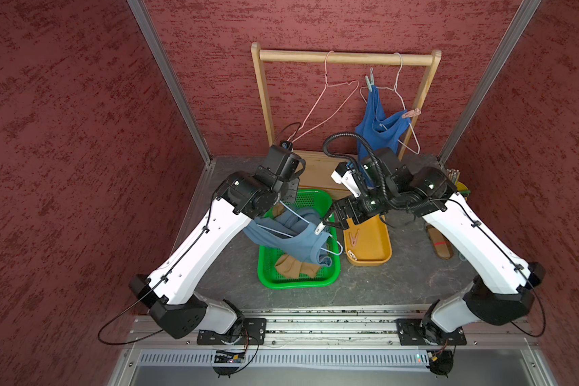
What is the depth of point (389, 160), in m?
0.471
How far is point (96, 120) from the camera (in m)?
0.633
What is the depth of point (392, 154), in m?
0.484
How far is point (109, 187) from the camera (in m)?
0.669
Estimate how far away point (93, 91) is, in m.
0.623
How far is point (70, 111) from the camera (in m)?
0.563
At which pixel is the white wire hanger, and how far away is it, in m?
(418, 152), 0.744 m
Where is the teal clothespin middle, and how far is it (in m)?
(370, 84), 0.866 m
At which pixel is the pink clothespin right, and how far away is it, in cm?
(412, 113), 72.7 cm
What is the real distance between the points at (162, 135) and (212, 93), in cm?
25.5
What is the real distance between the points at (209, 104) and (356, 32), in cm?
64.5
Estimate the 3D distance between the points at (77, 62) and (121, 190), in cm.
33.5
